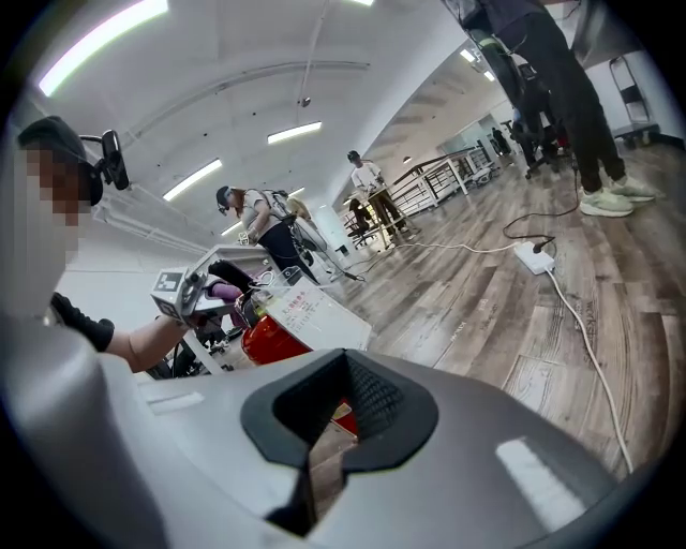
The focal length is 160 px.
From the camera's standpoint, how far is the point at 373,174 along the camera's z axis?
238.5 cm

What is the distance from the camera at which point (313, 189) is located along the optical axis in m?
5.58

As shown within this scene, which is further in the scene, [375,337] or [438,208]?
[438,208]

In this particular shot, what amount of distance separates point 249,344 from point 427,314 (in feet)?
2.11

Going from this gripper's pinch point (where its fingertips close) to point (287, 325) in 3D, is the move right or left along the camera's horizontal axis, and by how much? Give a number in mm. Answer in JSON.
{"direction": "left", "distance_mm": 61}

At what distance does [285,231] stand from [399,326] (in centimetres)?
117.9

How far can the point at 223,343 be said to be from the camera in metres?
2.37

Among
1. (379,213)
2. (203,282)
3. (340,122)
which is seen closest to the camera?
(203,282)

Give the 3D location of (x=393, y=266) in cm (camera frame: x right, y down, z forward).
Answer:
(41.3, -4.0, 140.4)

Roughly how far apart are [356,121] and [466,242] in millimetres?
4511

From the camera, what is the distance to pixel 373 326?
2.562 feet

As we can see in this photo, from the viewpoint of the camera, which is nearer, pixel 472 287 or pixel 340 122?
pixel 472 287

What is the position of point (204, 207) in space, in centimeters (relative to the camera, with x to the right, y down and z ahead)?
(-441.4, -196.1, 385.8)

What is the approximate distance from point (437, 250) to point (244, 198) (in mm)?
1635

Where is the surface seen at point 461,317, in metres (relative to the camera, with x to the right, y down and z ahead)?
(0.399, 0.165, 0.489)

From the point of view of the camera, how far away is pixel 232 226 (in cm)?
481.6

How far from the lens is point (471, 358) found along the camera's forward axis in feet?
1.13

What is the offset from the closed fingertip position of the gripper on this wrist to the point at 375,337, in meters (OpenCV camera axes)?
(0.135, 0.246, 0.590)

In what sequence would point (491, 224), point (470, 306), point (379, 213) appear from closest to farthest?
point (470, 306) → point (491, 224) → point (379, 213)

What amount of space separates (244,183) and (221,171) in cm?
121.4

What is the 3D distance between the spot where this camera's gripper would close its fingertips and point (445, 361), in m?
0.46

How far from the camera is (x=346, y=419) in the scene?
19.6 cm

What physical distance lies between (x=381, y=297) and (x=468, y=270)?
0.53 meters

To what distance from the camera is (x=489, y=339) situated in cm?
35.1

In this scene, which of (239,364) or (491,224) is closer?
(491,224)

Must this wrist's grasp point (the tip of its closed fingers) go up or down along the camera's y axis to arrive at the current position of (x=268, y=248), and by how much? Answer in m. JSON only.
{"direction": "up", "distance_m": 0.251}

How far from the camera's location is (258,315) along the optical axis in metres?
0.19
